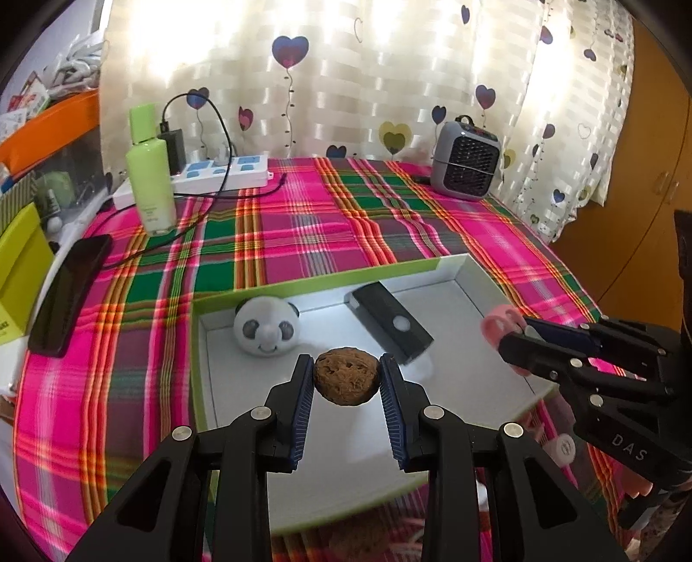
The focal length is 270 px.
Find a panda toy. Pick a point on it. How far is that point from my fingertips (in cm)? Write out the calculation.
Where the fingertips would meet: pixel (345, 363), depth ≈ 13.1 cm
Panda toy: pixel (267, 331), depth ≈ 16.5 cm
Forward = object depth - fingertip depth = 16.5 - 13.1 = 3.4 cm
Right of the fingertips ≈ -5.0 cm
Down from the fingertips ≈ -1.1 cm
Straight-line distance = sqrt(forward^2 + right^2 + down^2) = sqrt(3.4^2 + (-5.0)^2 + (-1.1)^2) = 6.1 cm
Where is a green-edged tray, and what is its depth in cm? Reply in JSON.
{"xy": [472, 277], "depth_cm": 23.4}
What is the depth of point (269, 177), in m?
0.363
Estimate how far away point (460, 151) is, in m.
0.347
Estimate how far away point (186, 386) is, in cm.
15.0
